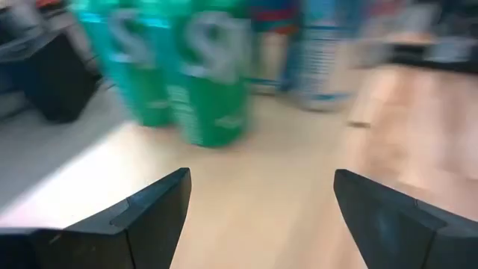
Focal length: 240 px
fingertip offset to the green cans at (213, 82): left: 1 inch, up: 1 inch, forward: 3 inches
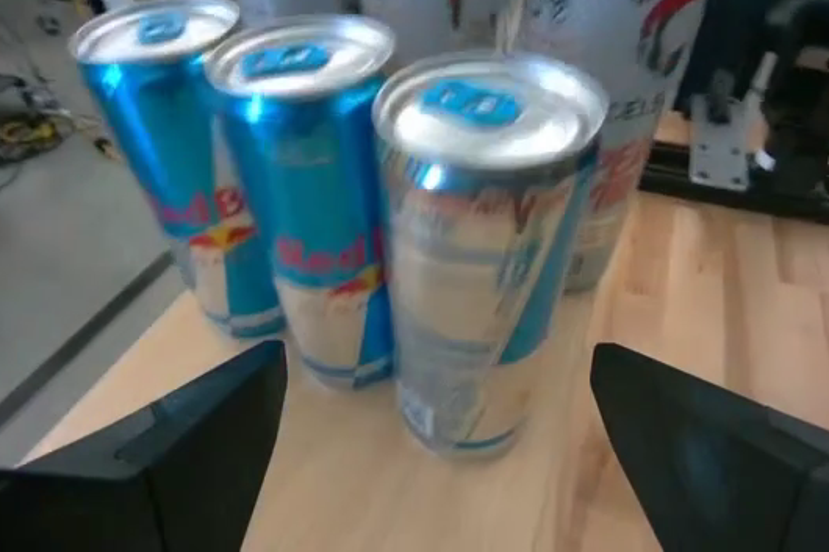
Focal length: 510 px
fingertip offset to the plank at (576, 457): right: 4 inches, down: 7 inches, forward: 7 inches
